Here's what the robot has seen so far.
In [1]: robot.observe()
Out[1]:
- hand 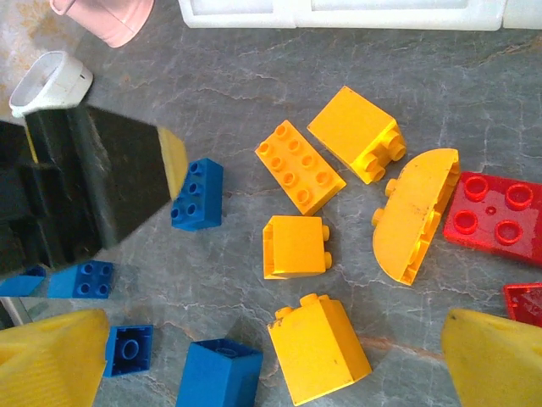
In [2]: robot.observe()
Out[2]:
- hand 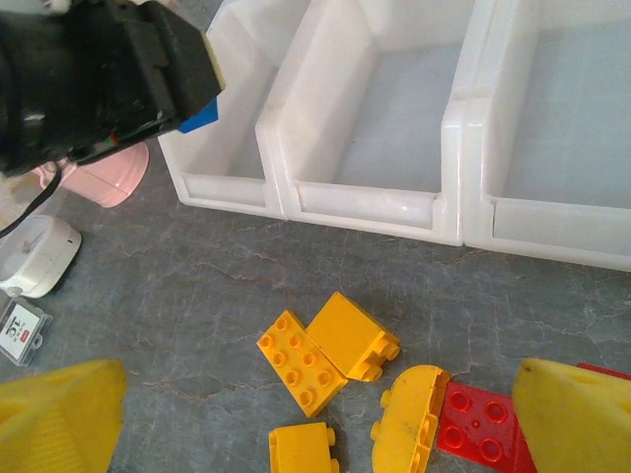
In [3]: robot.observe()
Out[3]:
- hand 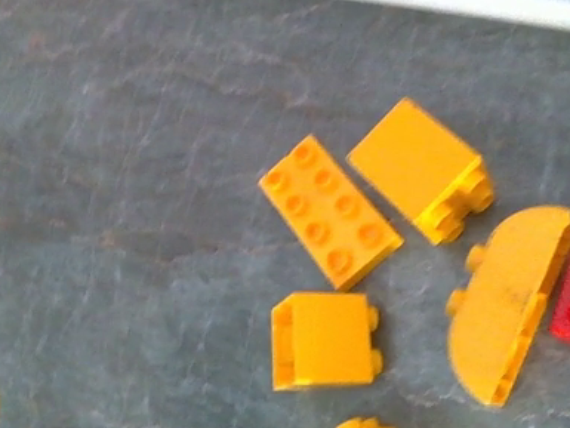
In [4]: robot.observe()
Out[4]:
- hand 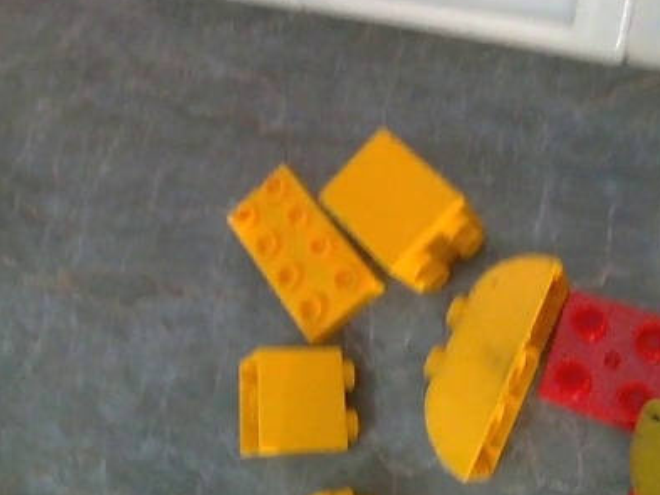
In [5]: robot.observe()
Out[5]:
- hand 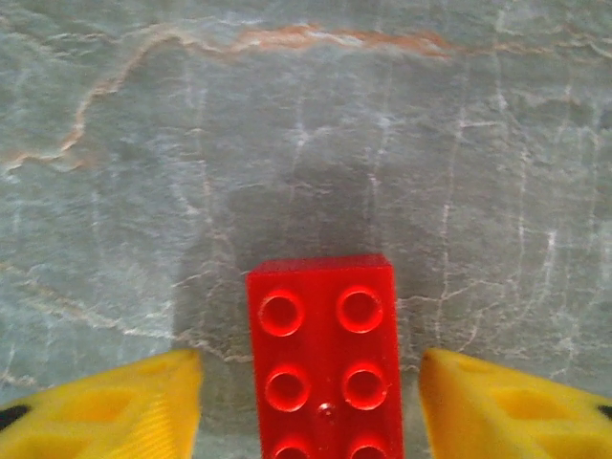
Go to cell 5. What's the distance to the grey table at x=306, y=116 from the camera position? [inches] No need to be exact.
Approximately 4 in.

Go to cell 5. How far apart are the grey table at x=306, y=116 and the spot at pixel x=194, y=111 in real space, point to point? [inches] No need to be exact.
Straight line: 1 in.

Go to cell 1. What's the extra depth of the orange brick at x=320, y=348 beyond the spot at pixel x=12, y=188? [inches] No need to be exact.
Approximately 1 in.

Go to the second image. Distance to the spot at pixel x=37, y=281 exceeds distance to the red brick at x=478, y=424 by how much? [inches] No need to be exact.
Something like 9 in.

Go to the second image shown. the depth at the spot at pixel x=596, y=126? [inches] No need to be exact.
Roughly 9 in from the viewpoint.

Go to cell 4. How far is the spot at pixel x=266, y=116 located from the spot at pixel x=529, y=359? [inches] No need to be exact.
Estimated: 6 in.

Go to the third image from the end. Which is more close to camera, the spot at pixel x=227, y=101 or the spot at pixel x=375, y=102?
Should be the spot at pixel x=375, y=102.

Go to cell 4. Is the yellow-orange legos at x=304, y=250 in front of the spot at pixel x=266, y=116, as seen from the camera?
Yes.

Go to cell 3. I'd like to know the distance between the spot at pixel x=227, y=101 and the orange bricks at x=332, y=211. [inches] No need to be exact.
It comes to 4 in.

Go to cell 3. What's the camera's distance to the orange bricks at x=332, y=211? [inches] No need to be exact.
9 in.

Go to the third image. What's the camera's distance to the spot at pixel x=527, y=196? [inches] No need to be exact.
The depth is 8 in.

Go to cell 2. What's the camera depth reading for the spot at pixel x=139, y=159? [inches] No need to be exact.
About 17 in.

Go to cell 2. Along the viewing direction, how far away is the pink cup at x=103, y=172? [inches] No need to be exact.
16 in, roughly.

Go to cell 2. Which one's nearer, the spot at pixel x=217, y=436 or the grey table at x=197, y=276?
The spot at pixel x=217, y=436 is closest.

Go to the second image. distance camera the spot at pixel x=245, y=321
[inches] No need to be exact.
About 11 in.

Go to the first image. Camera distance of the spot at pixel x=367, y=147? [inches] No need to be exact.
It's 7 in away.

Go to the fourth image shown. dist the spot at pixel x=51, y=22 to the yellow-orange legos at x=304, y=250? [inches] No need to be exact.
The distance is about 9 in.

